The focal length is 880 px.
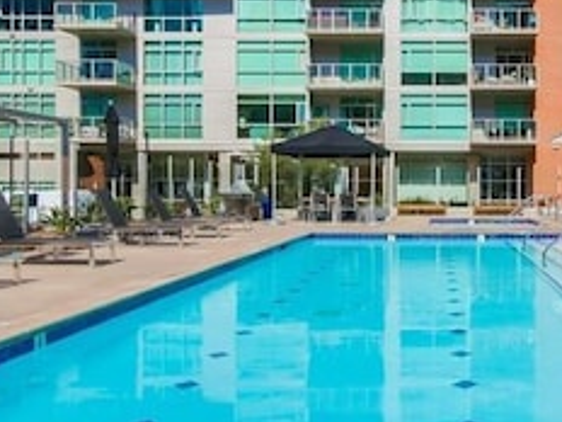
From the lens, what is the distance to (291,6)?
39476 mm

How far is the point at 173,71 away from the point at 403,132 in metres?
10.7

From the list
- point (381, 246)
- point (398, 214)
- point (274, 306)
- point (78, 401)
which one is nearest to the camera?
point (78, 401)

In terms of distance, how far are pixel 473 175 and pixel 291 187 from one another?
29.1 feet

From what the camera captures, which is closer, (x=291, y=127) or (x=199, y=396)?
(x=199, y=396)

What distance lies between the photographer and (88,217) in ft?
71.5

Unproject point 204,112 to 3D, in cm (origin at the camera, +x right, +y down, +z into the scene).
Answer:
(-322, -435, 4021)

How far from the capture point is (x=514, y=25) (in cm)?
3705

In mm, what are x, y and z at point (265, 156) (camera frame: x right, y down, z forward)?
(-478, -1987, 32711)

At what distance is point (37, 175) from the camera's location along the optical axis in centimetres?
4388

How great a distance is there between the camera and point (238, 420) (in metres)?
5.65

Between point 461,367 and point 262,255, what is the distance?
913cm

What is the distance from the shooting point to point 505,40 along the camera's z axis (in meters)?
37.4

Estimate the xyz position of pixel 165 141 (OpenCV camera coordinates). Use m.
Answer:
(-4.92, -3.07, 40.64)

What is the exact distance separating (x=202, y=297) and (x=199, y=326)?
6.77 feet

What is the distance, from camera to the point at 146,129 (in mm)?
40661

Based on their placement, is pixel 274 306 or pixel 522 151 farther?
pixel 522 151

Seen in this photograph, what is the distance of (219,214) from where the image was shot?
26.6 meters

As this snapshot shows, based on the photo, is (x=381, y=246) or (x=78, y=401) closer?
(x=78, y=401)

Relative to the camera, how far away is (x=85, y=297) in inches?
372

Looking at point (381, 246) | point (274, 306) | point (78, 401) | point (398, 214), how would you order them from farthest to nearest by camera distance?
1. point (398, 214)
2. point (381, 246)
3. point (274, 306)
4. point (78, 401)

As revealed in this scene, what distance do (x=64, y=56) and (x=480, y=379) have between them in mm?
37291

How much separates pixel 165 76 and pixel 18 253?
30.4 m
